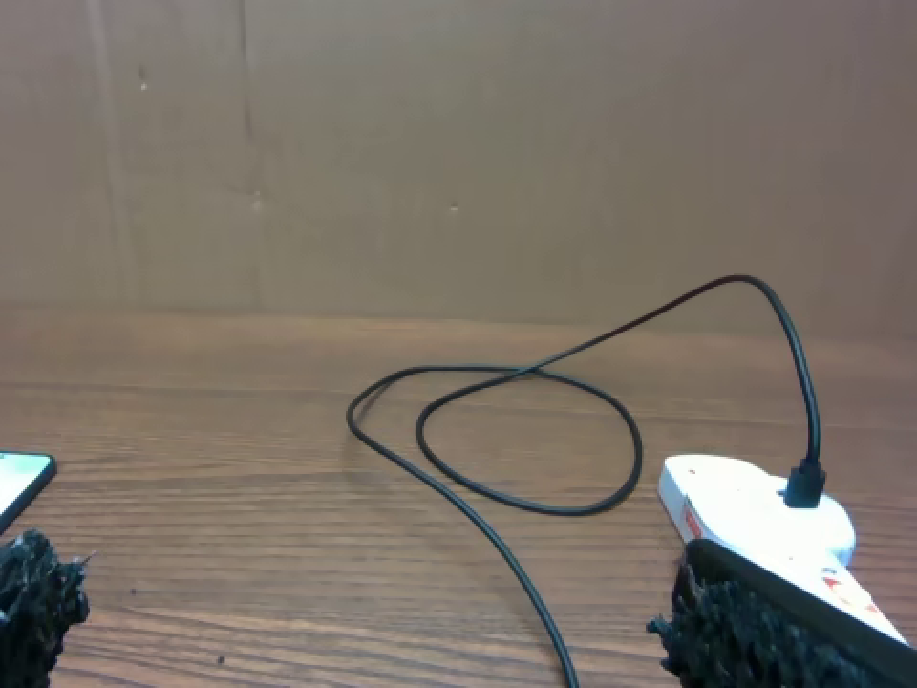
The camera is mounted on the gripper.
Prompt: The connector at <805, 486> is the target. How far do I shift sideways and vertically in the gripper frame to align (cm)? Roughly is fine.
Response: Go 20 cm right and 11 cm down.

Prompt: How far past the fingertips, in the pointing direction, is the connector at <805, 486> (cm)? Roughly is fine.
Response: 17 cm in the pointing direction.

